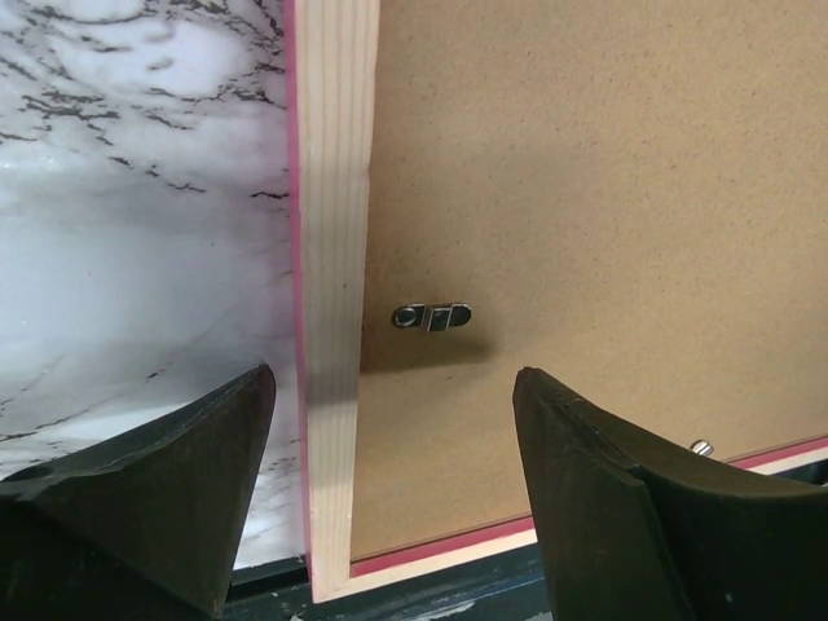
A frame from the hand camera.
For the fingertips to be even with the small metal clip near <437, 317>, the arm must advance 14 mm.
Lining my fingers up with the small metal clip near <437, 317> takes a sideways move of 12 mm right.
